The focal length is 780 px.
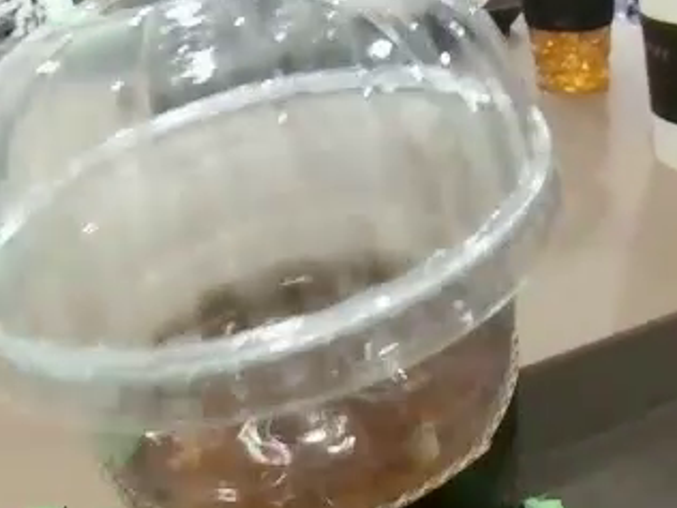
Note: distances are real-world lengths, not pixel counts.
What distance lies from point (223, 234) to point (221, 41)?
0.024 m

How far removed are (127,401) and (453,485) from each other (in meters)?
0.051

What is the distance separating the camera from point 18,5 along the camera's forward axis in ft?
7.824

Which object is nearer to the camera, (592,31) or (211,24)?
(211,24)

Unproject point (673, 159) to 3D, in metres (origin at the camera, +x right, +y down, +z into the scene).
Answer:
(0.194, -0.056, 0.419)

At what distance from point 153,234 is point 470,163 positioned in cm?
3.9

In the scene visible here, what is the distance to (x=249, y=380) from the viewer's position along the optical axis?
81 mm

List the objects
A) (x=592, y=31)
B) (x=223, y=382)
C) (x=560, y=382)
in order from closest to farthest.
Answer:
(x=223, y=382) → (x=560, y=382) → (x=592, y=31)

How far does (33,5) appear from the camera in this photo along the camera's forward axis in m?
2.225

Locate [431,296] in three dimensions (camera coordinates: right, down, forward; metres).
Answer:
(0.010, 0.005, 0.085)

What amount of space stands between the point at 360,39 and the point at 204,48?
20mm

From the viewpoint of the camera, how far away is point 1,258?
87mm

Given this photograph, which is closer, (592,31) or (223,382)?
(223,382)

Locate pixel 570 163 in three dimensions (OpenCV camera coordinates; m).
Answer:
(0.139, -0.055, 0.449)

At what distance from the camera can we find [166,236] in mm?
89

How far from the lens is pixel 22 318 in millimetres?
85

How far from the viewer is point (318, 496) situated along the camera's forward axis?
0.098m

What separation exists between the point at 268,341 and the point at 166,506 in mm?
38

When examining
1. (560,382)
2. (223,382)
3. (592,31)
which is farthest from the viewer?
(592,31)

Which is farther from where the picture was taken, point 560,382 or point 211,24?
point 560,382

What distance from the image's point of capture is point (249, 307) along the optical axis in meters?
0.090

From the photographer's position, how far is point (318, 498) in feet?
0.322
